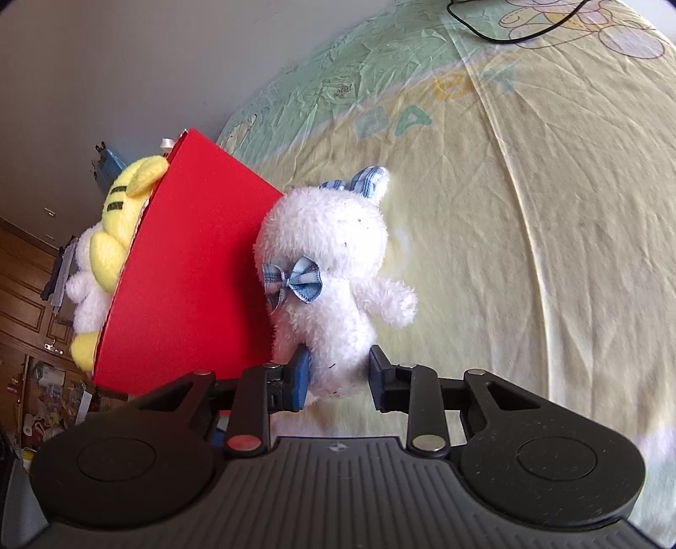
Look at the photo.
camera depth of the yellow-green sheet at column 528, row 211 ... 15.0cm
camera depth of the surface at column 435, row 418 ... 6.5cm
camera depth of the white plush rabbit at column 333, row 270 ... 14.4cm
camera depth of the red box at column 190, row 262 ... 19.3cm
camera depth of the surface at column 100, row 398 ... 166.3cm
